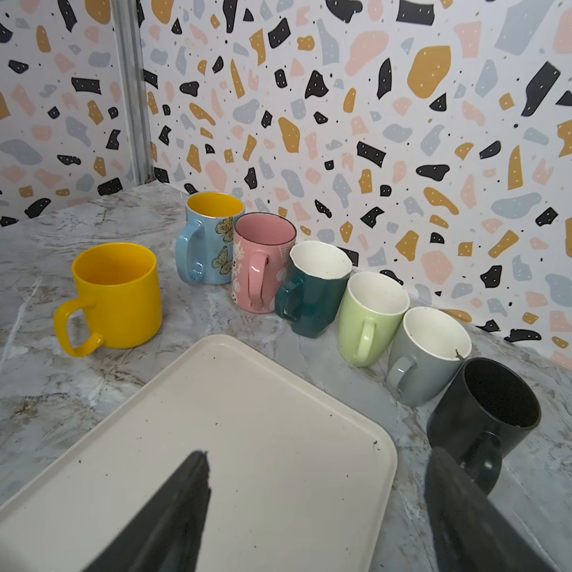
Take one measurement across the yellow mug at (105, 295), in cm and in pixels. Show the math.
Physical size ≈ 11.4 cm
Edges: (100, 245), (111, 348)
Size in the image = sqrt((111 - 100)^2 + (348 - 245)^2) = 104 px
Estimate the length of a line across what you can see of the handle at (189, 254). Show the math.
Physical size ≈ 8.5 cm
Edges: (189, 220), (189, 284)
Size in the image = 284 - 220 = 64 px
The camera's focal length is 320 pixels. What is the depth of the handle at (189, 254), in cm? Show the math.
Distance = focal length * physical size / size in the image = 320 * 8.5 / 64 = 42.5 cm
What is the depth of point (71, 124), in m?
0.62
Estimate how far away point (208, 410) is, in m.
0.35
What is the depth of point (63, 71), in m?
0.58
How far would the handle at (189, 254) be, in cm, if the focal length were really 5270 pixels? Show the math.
Distance = focal length * physical size / size in the image = 5270 * 8.5 / 64 = 699.9 cm
